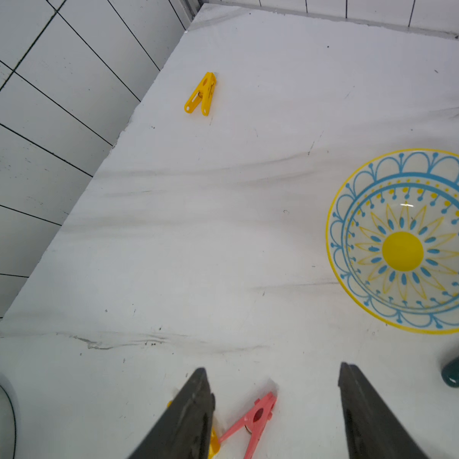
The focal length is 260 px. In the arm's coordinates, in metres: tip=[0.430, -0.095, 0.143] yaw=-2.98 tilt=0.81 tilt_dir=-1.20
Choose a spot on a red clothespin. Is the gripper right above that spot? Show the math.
Red clothespin: at (254, 419)
Going straight down, the gripper lands at: (299, 344)
Error right in the picture ≈ -0.036 m
Error up in the picture ≈ -0.051 m
Picture right, in the arm's axes = (cos(yaw), sin(yaw)) = (cos(-2.98), sin(-2.98)) = (-0.987, -0.161)
Picture up, in the arm's axes = (-sin(yaw), cos(yaw)) = (0.161, -0.987)
Move = error right * picture right + error up * picture up = -0.036 * (-0.987, -0.161) + (-0.051) * (0.161, -0.987) = (0.027, 0.056) m
Goal = tip + move = (0.430, -0.095) + (0.027, 0.056) = (0.457, -0.039) m
Distance to move = sqrt(0.027^2 + 0.056^2) = 0.062 m
Lined up (within 0.02 m)? 0.062 >= 0.02, so no
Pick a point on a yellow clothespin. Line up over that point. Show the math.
Yellow clothespin: at (204, 91)
Going straight down, the gripper lands at: (299, 344)
Error right in the picture ≈ -0.104 m
Error up in the picture ≈ 0.267 m
Picture right, in the arm's axes = (cos(yaw), sin(yaw)) = (cos(-2.98), sin(-2.98)) = (-0.987, -0.161)
Picture up, in the arm's axes = (-sin(yaw), cos(yaw)) = (0.161, -0.987)
Move = error right * picture right + error up * picture up = -0.104 * (-0.987, -0.161) + 0.267 * (0.161, -0.987) = (0.146, -0.247) m
Goal = tip + move = (0.430, -0.095) + (0.146, -0.247) = (0.576, -0.342) m
Distance to move = sqrt(0.146^2 + (-0.247)^2) = 0.287 m
Lined up before the move (within 0.02 m)? 0.287 >= 0.02, so no
